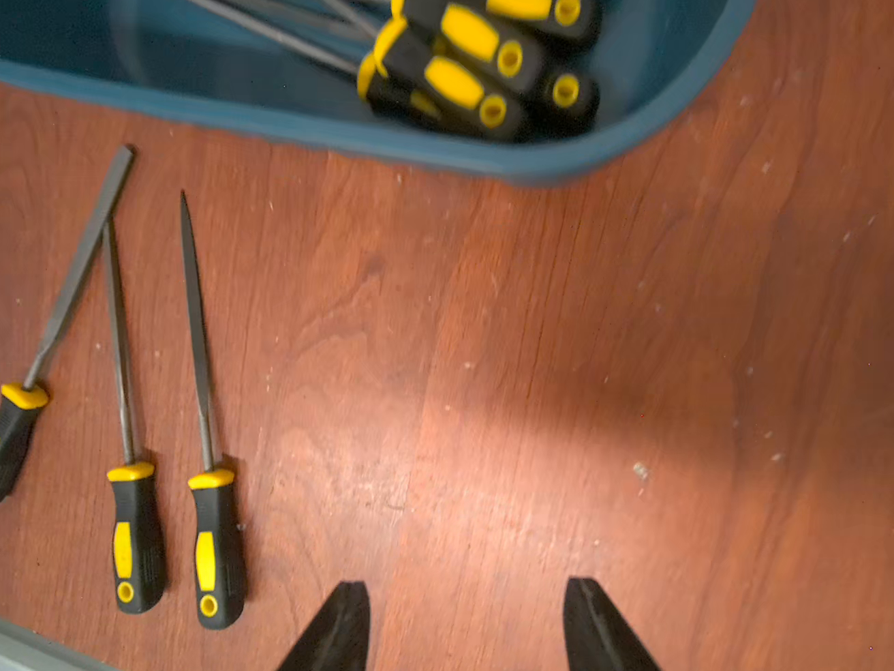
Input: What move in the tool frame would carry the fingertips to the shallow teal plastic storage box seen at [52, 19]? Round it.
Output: You'd move 16 centimeters left, 11 centimeters up and 14 centimeters forward.
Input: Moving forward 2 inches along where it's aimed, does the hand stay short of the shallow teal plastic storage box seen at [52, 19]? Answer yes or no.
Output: Yes.
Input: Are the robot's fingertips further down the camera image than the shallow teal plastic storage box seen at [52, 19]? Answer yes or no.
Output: Yes.
